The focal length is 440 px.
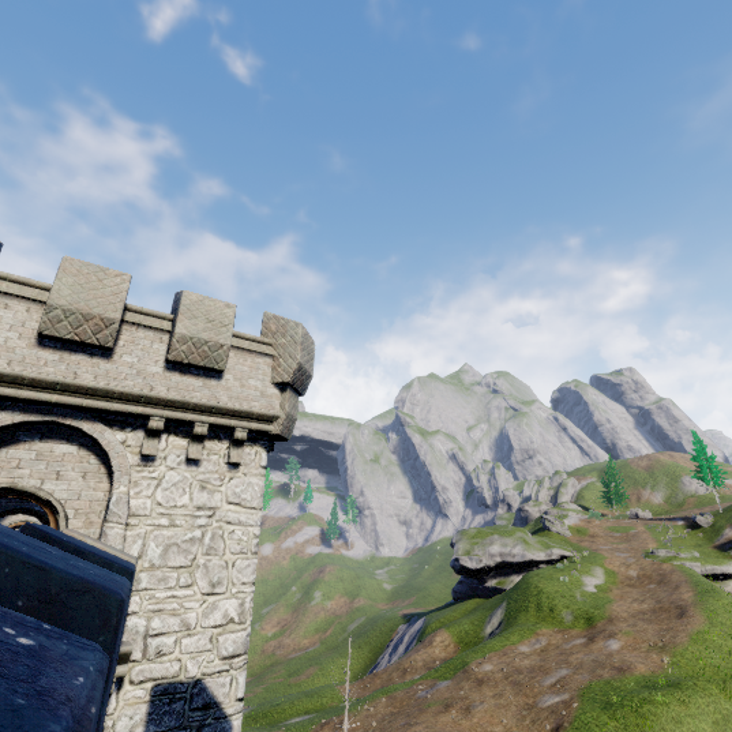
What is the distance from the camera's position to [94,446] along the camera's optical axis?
1010cm

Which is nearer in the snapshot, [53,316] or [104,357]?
[53,316]

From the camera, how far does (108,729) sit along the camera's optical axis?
28.7 feet

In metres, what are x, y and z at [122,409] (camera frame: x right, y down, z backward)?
(-5.42, 0.94, -9.96)

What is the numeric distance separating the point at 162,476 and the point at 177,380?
2.22 meters

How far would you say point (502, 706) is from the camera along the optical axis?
85.6ft

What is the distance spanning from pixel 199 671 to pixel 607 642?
31.2 meters

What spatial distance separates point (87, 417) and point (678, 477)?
89012mm

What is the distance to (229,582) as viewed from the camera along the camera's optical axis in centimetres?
1061

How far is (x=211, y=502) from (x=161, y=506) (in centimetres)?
112

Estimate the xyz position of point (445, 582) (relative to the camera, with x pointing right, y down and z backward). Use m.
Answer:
(13.81, 37.30, -77.48)

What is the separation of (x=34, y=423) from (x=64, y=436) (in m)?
0.63

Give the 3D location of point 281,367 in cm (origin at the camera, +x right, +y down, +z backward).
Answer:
(-233, 1, -1222)

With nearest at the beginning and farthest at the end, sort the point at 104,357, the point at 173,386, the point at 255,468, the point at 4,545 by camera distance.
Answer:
the point at 4,545, the point at 104,357, the point at 173,386, the point at 255,468

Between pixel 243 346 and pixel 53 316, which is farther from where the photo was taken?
pixel 243 346

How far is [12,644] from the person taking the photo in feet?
3.79

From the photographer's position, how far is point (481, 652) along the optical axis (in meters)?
33.1

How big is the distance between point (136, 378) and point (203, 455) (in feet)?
8.06

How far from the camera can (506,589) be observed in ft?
157

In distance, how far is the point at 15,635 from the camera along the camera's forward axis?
1.22 m

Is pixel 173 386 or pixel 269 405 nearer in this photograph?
pixel 173 386

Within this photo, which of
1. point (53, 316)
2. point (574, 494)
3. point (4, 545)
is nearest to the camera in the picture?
point (4, 545)

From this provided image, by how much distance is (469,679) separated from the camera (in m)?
29.8
